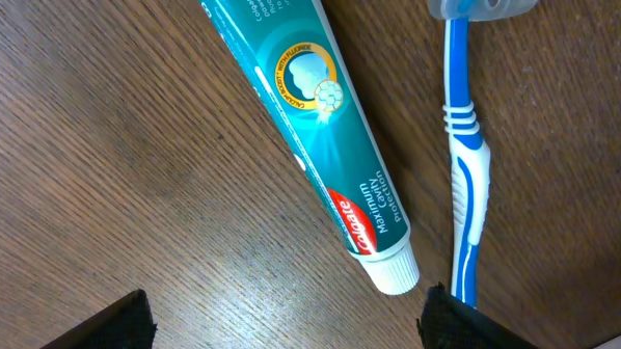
Q1. How far does the TCP still need to travel forward to reach the level of the teal toothpaste tube near x=275, y=32?
A1. Projected onto the approach axis, the distance from the fingertips to the teal toothpaste tube near x=275, y=32 comes to 1.4cm.

Q2. What translation, sideways and vertical only, points the jaws at the teal toothpaste tube near x=275, y=32?
A2. In the plane perpendicular to the gripper's axis, the tool must move to align with the teal toothpaste tube near x=275, y=32 by 0.2cm to the left and 7.0cm up.

